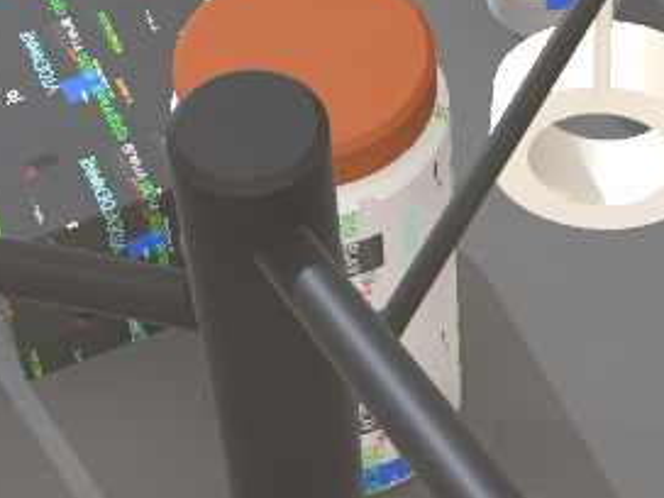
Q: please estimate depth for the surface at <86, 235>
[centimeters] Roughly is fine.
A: 66 centimetres.
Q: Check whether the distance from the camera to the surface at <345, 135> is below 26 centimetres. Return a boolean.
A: False
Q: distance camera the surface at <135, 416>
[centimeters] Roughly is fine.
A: 69 centimetres.
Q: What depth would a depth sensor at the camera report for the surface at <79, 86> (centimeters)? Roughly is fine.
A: 68 centimetres.
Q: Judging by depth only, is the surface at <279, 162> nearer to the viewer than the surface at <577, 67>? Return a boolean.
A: True
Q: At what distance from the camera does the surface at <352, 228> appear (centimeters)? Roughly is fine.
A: 57 centimetres.
